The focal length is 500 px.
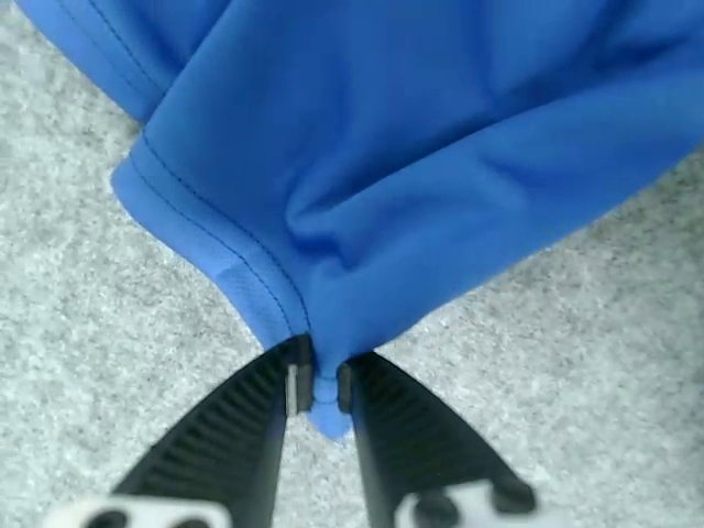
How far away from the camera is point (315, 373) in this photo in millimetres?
130

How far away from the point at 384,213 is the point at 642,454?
0.137 meters

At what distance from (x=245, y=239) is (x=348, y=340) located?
42 millimetres

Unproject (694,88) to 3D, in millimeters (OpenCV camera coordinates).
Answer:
(88, -45, 126)

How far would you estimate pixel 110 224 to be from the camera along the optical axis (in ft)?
0.512

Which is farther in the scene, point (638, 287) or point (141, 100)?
point (638, 287)

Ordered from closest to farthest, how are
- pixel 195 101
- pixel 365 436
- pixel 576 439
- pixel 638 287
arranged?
pixel 365 436 → pixel 195 101 → pixel 638 287 → pixel 576 439

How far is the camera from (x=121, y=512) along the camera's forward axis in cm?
7.1

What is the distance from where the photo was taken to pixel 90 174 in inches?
5.93

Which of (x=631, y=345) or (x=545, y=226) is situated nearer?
(x=545, y=226)

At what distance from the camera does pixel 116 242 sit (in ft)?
0.519

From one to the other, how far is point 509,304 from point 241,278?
87 millimetres

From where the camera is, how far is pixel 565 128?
0.132 metres

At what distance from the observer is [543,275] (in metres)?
0.161

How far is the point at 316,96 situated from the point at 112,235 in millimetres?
79

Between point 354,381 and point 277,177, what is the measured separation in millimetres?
61

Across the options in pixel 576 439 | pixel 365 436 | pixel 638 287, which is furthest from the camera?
pixel 576 439

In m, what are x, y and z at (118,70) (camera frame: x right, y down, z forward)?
(-0.061, -0.051, 0.131)

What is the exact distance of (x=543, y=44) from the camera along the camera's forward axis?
0.129 metres

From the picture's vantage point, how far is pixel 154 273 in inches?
6.37

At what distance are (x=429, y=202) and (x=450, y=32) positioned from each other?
4.4 cm

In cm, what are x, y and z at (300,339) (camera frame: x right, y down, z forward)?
(-1.3, 2.0, 13.1)

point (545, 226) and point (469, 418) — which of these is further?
point (469, 418)
